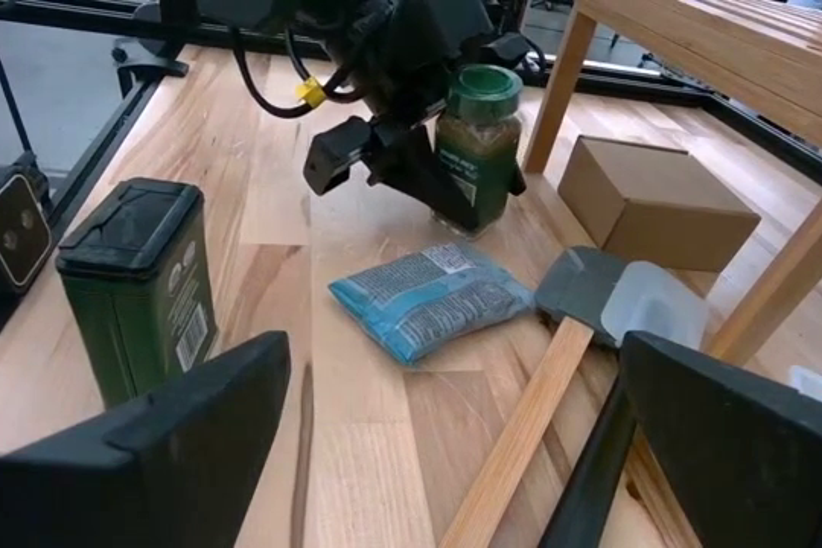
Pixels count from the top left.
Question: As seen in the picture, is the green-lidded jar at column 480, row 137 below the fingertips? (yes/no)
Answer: No.

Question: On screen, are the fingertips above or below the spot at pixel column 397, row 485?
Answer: In the image, the fingertips are above the spot at pixel column 397, row 485.

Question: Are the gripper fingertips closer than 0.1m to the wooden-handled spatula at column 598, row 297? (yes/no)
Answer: No

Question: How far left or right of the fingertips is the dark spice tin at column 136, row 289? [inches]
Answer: I'd say 4.0in left.

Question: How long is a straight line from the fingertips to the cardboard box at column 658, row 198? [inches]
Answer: Roughly 11.1in.

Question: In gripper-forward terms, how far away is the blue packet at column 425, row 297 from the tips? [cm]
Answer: 14.4cm along the approach axis.

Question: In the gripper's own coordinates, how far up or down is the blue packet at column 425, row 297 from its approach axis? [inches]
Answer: Go 1.9in down.

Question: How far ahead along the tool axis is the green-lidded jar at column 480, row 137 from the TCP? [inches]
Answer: Roughly 7.8in ahead of the tips.

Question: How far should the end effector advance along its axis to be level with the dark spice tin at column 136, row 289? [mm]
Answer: 55mm more.

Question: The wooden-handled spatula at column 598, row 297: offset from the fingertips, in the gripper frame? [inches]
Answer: Shift 3.8in right, 2.2in down and 6.6in forward.

